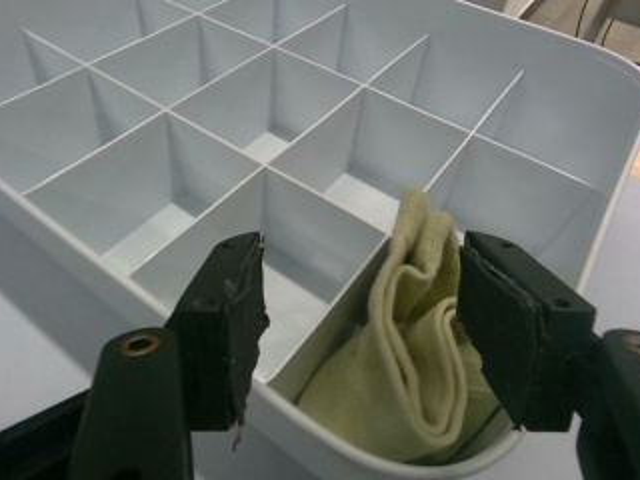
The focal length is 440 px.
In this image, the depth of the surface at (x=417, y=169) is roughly 9.3 in.
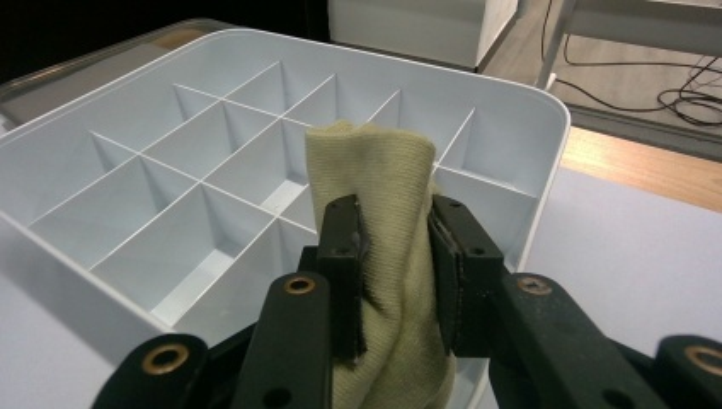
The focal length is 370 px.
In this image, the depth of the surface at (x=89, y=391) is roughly 7.8 in.
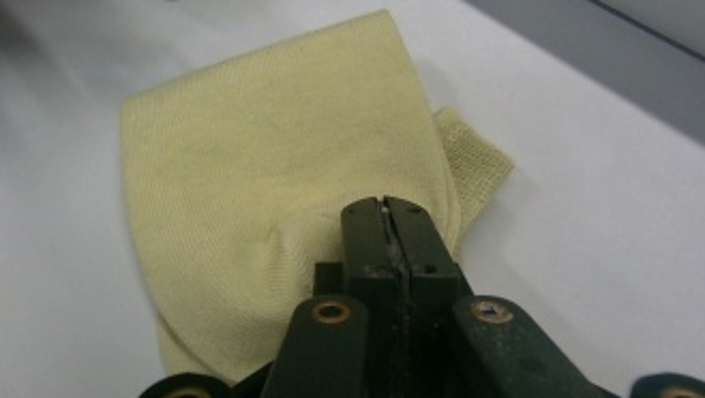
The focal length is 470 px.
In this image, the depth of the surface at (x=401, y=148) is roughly 4.6 in.
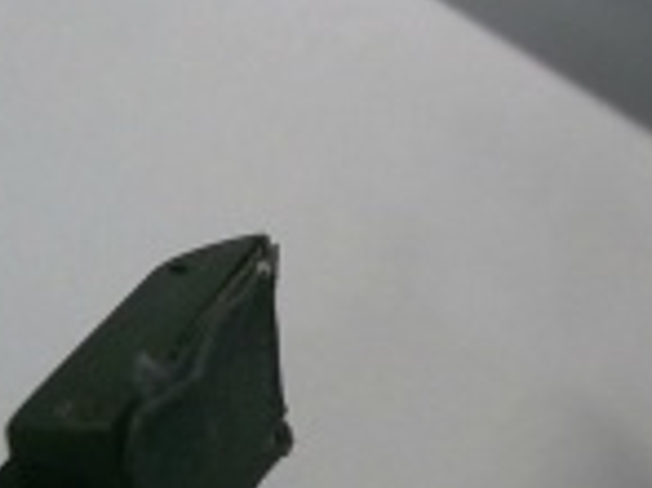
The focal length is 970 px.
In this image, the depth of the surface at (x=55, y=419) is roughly 2.8 in.
